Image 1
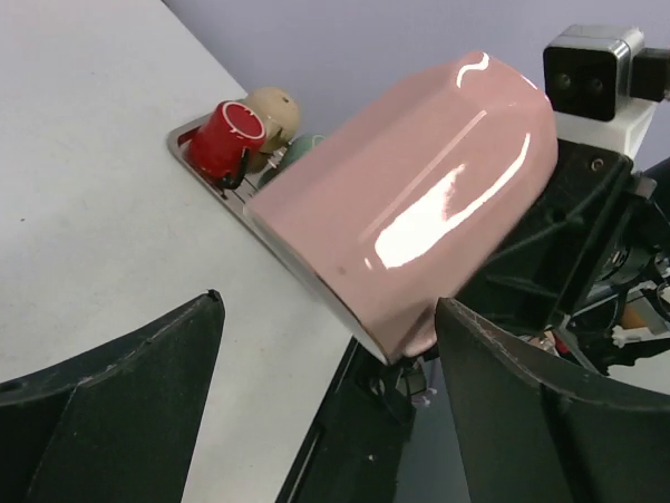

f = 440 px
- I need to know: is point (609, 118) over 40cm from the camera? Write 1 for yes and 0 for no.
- 0
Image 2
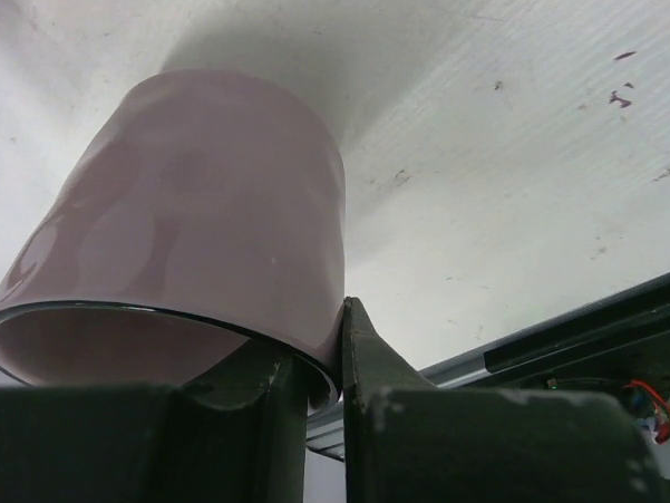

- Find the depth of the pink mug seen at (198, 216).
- 9.5cm
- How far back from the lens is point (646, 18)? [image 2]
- 12.9cm
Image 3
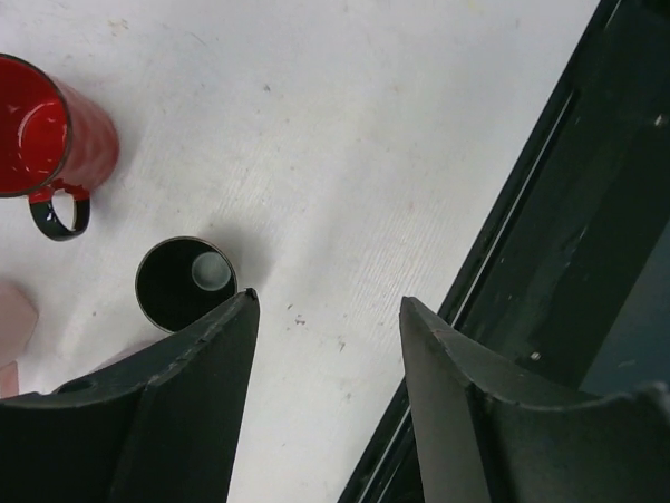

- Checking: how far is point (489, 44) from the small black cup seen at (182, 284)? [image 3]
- 32.7cm
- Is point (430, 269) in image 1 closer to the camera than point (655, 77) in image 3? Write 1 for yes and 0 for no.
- 1
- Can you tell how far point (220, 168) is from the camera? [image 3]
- 36.8cm
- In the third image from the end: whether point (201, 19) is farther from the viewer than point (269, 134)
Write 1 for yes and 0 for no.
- 1
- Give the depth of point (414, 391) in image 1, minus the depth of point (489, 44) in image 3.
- 34.3cm
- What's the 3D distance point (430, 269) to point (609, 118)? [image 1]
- 15.6cm
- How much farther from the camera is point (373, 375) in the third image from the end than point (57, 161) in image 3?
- 30.4cm
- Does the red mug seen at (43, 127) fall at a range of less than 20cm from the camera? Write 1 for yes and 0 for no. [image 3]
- 0
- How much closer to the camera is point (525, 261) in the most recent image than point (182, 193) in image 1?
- 20.8cm
